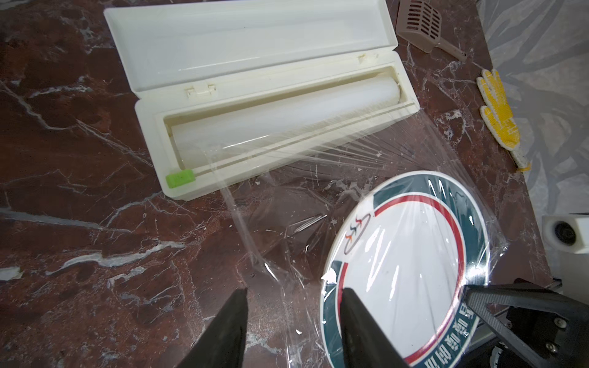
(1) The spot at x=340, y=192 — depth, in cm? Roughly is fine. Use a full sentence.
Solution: The estimated depth of the spot at x=340, y=192 from the camera is 33 centimeters.
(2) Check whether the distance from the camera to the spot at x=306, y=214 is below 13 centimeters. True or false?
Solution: False
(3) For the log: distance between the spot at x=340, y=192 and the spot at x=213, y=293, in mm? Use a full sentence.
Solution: As the crow flies, the spot at x=340, y=192 to the spot at x=213, y=293 is 218 millimeters.
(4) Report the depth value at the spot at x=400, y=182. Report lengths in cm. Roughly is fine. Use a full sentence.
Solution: Looking through the camera, the spot at x=400, y=182 is about 16 centimeters away.
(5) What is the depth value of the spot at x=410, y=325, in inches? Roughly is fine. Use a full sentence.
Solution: The estimated depth of the spot at x=410, y=325 from the camera is 7 inches.
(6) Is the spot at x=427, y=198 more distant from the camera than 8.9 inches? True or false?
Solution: False
